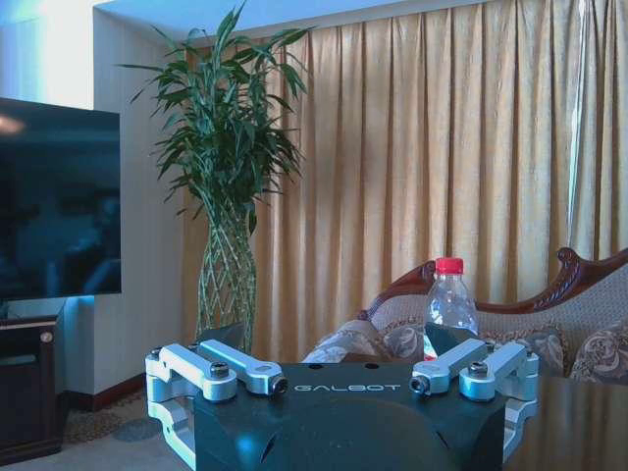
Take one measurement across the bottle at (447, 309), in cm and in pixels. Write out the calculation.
True size ~ 5.5 cm
Edge pixels: (427, 309), (475, 309)
Size in the image = 475 - 427 = 48 px
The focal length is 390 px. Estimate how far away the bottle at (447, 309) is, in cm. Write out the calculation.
Distance = focal length * true size / size in the image = 390 * 5.5 / 48 = 44.7 cm
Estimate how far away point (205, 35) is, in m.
2.303
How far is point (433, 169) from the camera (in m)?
2.315
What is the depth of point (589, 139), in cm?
204.2
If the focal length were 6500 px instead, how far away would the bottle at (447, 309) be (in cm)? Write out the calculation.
Distance = focal length * true size / size in the image = 6500 * 5.5 / 48 = 744.8 cm
